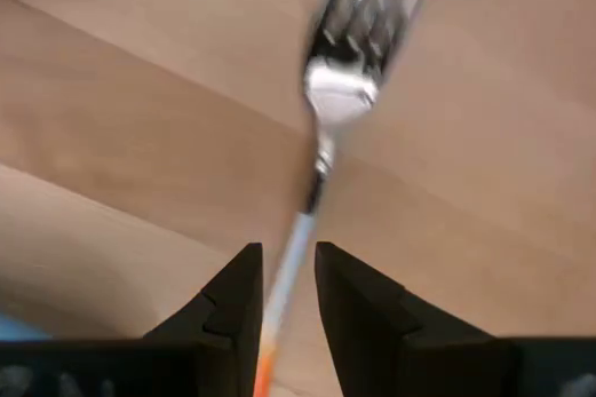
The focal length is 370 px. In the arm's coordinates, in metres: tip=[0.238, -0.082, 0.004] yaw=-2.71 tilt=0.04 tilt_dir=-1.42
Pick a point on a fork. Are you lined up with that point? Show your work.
Fork: at (336, 96)
Going straight down, the gripper lands at: (293, 239)
Error right in the picture: about 0.011 m
Error up in the picture: about 0.046 m
Picture right, in the arm's axes = (cos(yaw), sin(yaw)) = (cos(-2.71), sin(-2.71)) = (-0.908, -0.418)
Picture up, in the arm's axes = (-sin(yaw), cos(yaw)) = (0.418, -0.908)
Move = error right * picture right + error up * picture up = 0.011 * (-0.908, -0.418) + 0.046 * (0.418, -0.908) = (0.009, -0.046) m
Target = tip + move = (0.238, -0.082) + (0.009, -0.046) = (0.247, -0.128) m
Distance to move = sqrt(0.009^2 + (-0.046)^2) = 0.047 m
Lined up (within 0.02 m)? 0.047 >= 0.02, so no
